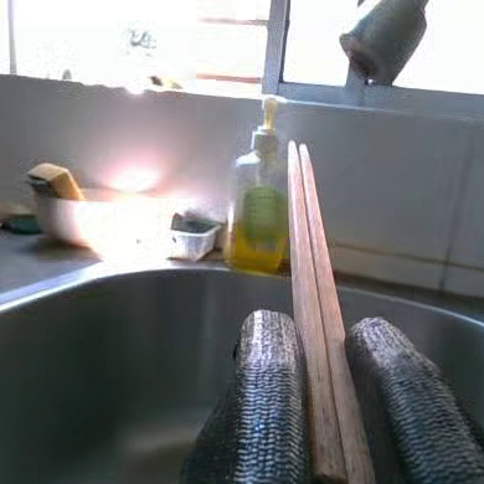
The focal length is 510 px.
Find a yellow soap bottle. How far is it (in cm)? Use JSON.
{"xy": [257, 238], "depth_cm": 56.4}
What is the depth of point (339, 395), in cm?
8.4
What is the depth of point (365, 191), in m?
0.577
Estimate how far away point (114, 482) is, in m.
0.503
